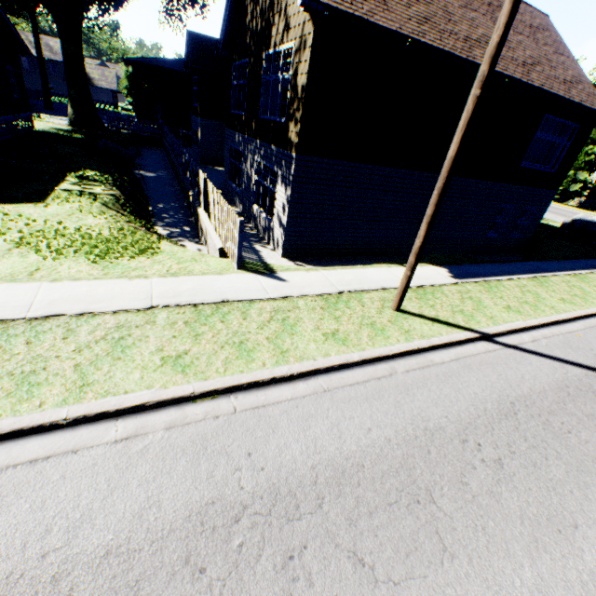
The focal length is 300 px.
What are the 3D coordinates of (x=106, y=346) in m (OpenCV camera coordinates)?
(-2.78, 0.71, 4.32)

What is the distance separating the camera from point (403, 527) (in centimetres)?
300

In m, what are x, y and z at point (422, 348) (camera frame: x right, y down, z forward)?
(2.35, 0.96, 5.63)

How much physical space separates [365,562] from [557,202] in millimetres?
49991

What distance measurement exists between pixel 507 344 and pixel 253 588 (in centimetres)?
645

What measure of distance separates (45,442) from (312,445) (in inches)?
115

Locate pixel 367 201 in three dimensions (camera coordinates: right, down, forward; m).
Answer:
(2.62, -3.64, 11.25)

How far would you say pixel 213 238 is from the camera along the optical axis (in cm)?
894

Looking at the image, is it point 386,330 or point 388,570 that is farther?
point 386,330

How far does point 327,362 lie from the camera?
479 cm

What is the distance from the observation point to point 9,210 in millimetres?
8227

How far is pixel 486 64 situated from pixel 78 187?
12.9 metres

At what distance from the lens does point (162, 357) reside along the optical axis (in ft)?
14.2

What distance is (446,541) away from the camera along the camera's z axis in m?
2.96

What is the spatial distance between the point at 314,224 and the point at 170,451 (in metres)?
8.94

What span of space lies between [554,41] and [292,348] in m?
20.9

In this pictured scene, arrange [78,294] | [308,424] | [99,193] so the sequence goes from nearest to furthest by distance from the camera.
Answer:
[308,424] < [78,294] < [99,193]

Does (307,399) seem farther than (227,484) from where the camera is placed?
Yes

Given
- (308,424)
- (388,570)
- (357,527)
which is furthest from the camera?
(308,424)

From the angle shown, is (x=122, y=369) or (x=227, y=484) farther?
(x=122, y=369)

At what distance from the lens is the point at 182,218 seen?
42.8ft

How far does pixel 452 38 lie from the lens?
9.77m

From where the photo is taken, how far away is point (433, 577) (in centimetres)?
269
